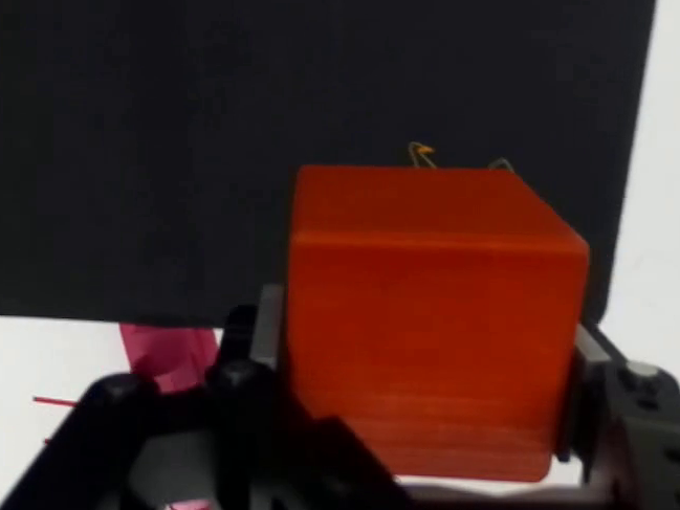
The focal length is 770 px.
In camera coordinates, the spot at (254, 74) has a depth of 28.9 cm.
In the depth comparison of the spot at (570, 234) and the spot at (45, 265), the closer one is the spot at (570, 234).
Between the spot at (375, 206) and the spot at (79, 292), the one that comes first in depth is the spot at (375, 206).
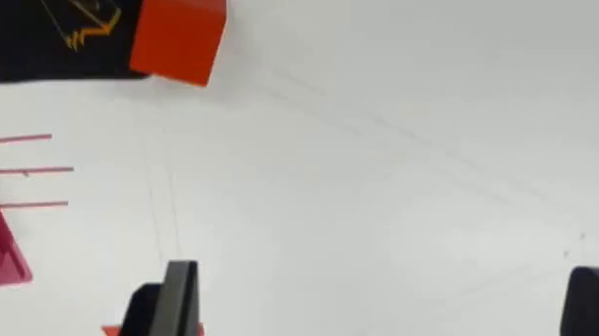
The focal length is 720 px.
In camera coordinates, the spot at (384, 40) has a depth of 49.3 cm.
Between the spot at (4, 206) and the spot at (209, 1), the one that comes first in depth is the spot at (209, 1).
